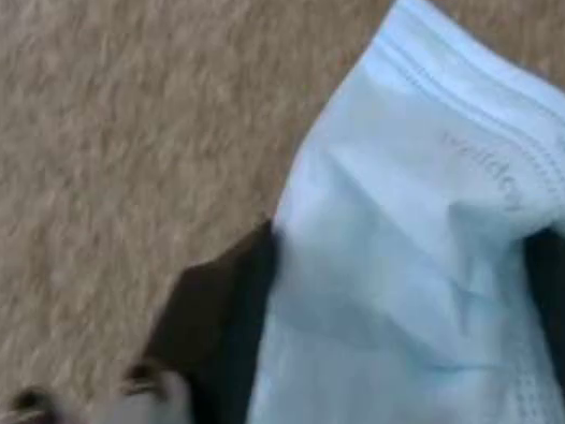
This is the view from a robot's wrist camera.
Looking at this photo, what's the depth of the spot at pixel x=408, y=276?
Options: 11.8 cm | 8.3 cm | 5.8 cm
11.8 cm
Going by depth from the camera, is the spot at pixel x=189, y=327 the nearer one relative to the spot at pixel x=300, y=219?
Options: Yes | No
Yes
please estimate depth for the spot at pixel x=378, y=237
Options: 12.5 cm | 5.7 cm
12.5 cm
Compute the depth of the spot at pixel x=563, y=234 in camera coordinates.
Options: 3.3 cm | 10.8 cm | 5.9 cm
10.8 cm
